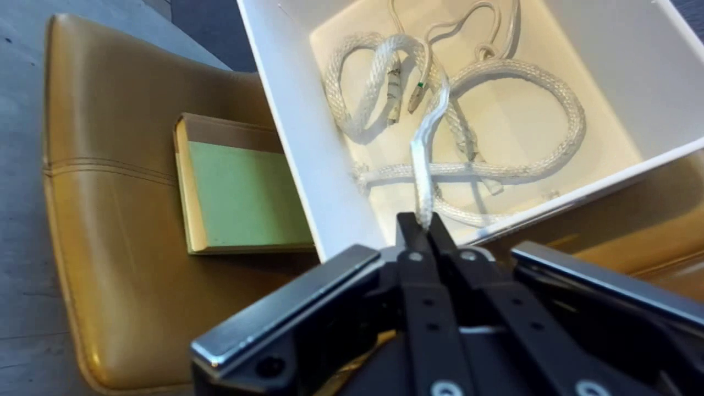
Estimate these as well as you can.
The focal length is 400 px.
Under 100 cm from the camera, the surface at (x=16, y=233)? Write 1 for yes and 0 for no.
1
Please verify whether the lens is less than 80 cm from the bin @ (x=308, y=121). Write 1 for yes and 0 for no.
1
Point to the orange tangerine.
I can't see the orange tangerine here.
